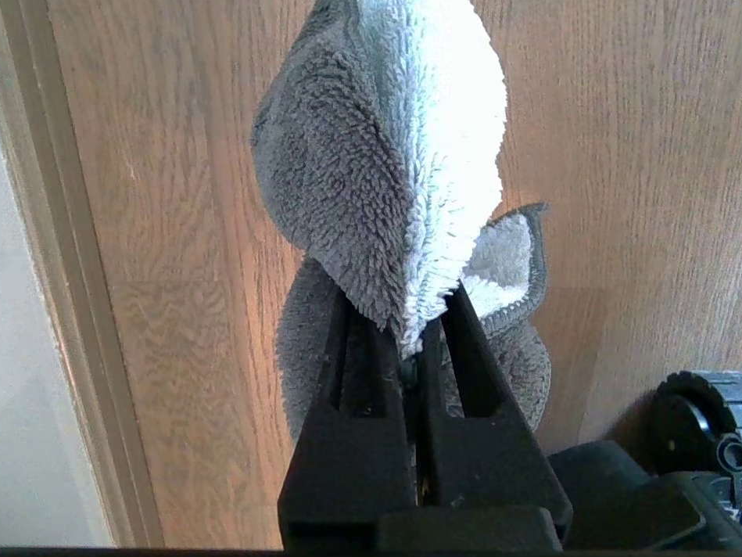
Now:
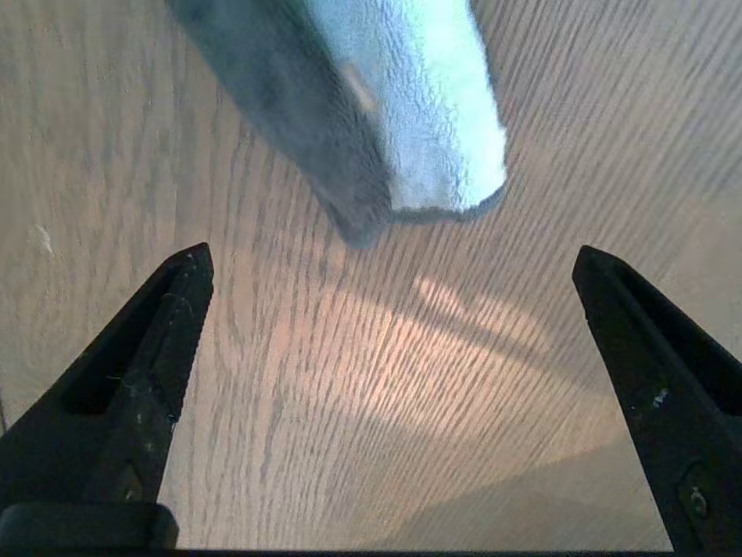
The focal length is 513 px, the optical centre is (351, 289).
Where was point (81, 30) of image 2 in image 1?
[138, 33]
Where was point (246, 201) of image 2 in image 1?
[243, 111]
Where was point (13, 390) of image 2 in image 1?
[120, 303]
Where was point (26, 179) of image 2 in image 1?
[116, 133]
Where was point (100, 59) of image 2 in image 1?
[149, 47]
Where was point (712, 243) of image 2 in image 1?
[519, 57]
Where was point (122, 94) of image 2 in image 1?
[163, 63]
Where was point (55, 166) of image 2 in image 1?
[132, 120]
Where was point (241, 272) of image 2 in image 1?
[251, 162]
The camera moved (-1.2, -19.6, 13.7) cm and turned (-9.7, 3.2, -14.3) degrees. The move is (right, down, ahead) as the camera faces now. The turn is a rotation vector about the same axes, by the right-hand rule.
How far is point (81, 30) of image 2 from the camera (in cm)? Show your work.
Same point in image 1: (138, 33)
Lens distortion: small
Without the rotation = (138, 33) rotated by (9.7, -3.2, 14.3) degrees = (168, -152)
Shift in y = -152 − 30 = -182 px
Pixels from centre = -152 − 289 = -441 px
Depth = (focal length × move down − pixels from centre × move ahead) / shift = (513 × (-19.6) − (-441) × 13.7) / (-182) = (-10054.8 − (-6041.7)) / (-182) = -4013.1 / (-182) = 22.1 cm
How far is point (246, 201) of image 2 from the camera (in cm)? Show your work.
Same point in image 1: (243, 111)
Lens distortion: small
Without the rotation = (243, 111) rotated by (9.7, -3.2, 14.3) degrees = (266, -23)
Shift in y = -23 − 201 = -224 px
Pixels from centre = -23 − 289 = -312 px
Depth = (focal length × move down − pixels from centre × move ahead) / shift = (513 × (-19.6) − (-312) × 13.7) / (-224) = (-10054.8 − (-4274.4)) / (-224) = -5780.4 / (-224) = 25.8 cm
